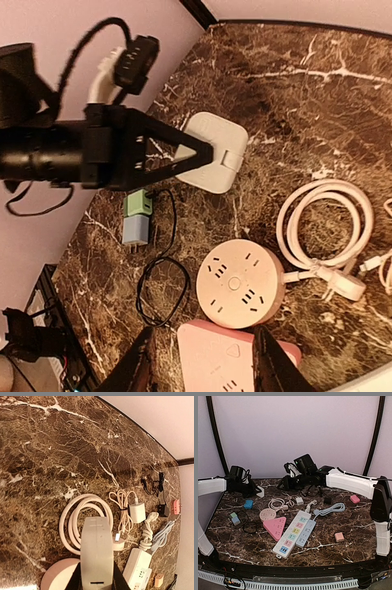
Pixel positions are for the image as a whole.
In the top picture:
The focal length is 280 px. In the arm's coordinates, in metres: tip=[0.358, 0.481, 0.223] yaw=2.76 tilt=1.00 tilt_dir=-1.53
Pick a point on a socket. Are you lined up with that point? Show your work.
Socket: at (240, 287)
Spot straight below the gripper: (315, 319)
Gap right in the picture ≈ -0.074 m
Gap up in the picture ≈ 0.040 m
Picture right, in the arm's axes = (cos(yaw), sin(yaw)) = (cos(2.76), sin(2.76)) = (-0.928, 0.372)
Picture up, in the arm's axes = (-sin(yaw), cos(yaw)) = (-0.372, -0.928)
Move = gap right * picture right + gap up * picture up = -0.074 * (-0.928, 0.372) + 0.040 * (-0.372, -0.928) = (0.054, -0.065) m
Target = tip + move = (0.358, 0.481) + (0.054, -0.065) = (0.412, 0.416) m
Distance to move = sqrt(0.054^2 + (-0.065)^2) = 0.085 m
Lined up (within 0.02 m)? 0.085 >= 0.02, so no
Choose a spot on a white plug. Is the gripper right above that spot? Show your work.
White plug: at (218, 177)
Spot straight below the gripper: (315, 319)
Gap right in the picture ≈ -0.050 m
Gap up in the picture ≈ 0.127 m
Picture right, in the arm's axes = (cos(yaw), sin(yaw)) = (cos(2.76), sin(2.76)) = (-0.928, 0.372)
Picture up, in the arm's axes = (-sin(yaw), cos(yaw)) = (-0.372, -0.928)
Move = gap right * picture right + gap up * picture up = -0.050 * (-0.928, 0.372) + 0.127 * (-0.372, -0.928) = (-0.001, -0.136) m
Target = tip + move = (0.358, 0.481) + (-0.001, -0.136) = (0.357, 0.345) m
Distance to move = sqrt((-0.001)^2 + (-0.136)^2) = 0.136 m
Lined up (within 0.02 m)? 0.136 >= 0.02, so no
